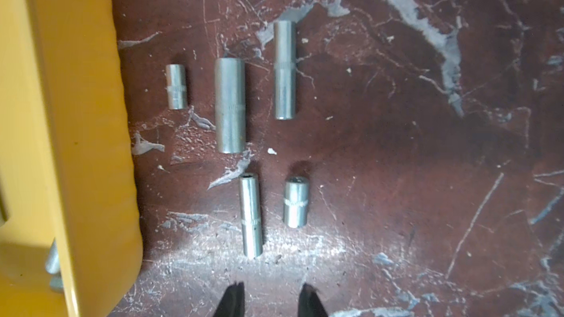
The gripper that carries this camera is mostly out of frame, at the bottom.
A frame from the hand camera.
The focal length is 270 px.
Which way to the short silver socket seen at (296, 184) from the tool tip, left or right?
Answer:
Right
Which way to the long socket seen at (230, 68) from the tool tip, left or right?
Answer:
Left
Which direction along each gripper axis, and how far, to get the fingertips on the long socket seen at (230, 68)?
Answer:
Left by 2.1 centimeters / up by 5.8 centimeters / forward by 8.2 centimeters
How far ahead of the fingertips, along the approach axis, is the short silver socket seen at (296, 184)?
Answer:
About 6.1 centimeters
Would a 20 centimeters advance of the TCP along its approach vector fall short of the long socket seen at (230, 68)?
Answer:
No
